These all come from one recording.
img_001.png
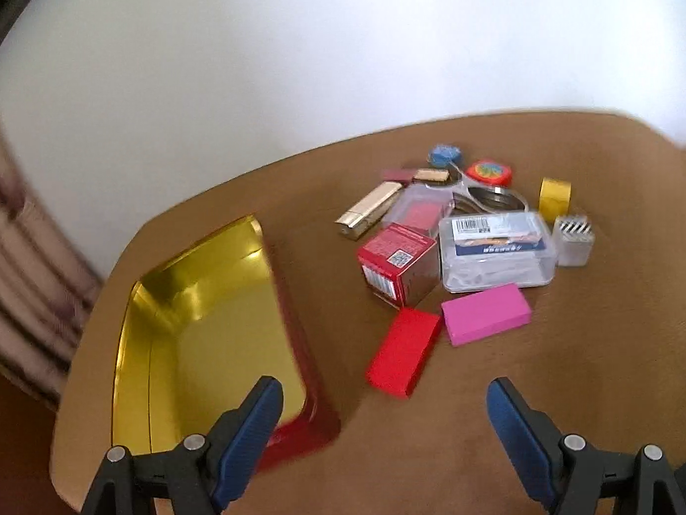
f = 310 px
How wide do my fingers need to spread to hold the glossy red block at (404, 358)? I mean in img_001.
1.2 in
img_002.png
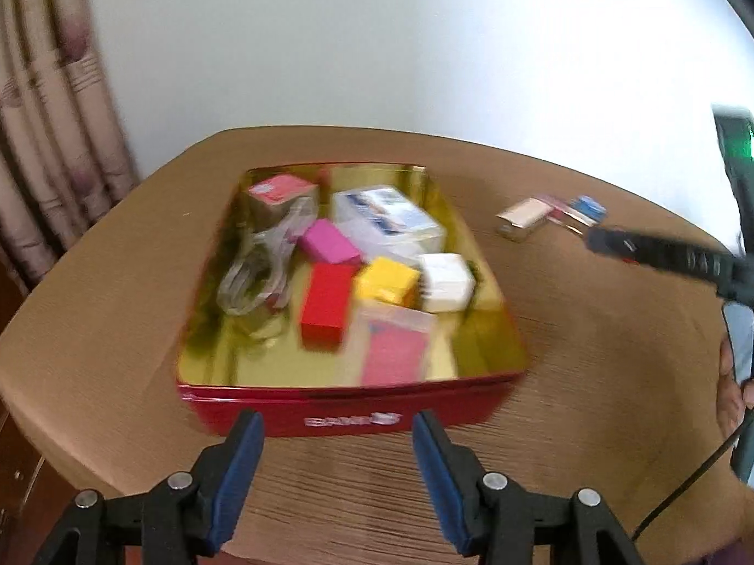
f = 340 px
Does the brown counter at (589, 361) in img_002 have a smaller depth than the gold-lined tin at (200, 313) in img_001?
yes
